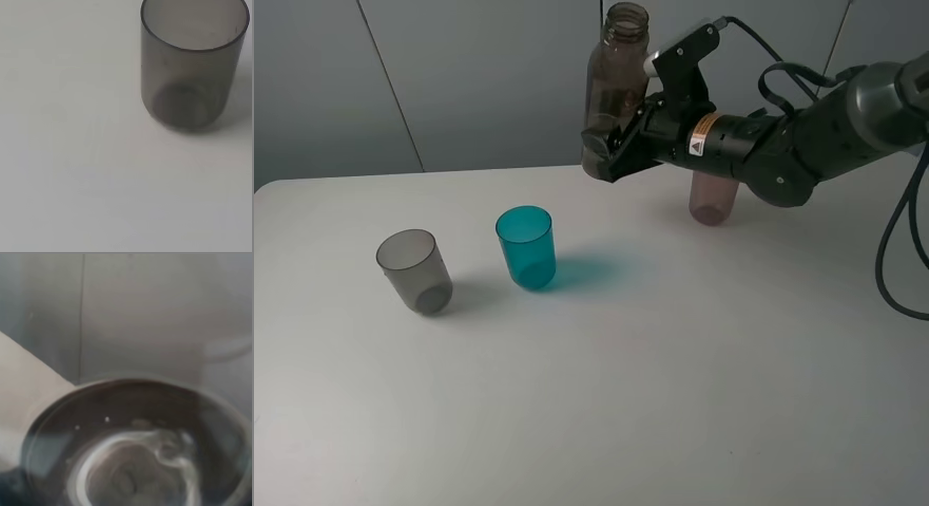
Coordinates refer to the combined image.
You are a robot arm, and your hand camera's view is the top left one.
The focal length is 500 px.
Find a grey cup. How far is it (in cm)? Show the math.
Pixel: (194, 52)
Edge pixels: (140, 39), (236, 66)
Span in the image = sqrt((236 - 140)^2 + (66 - 39)^2) = 100 px
Physical span: about 7.5 cm
Depth = focal length * physical span / span in the image = 500 * 7.5 / 100 = 37.5 cm
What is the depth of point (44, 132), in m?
0.433
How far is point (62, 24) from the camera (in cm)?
51.6
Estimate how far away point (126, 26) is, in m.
0.510
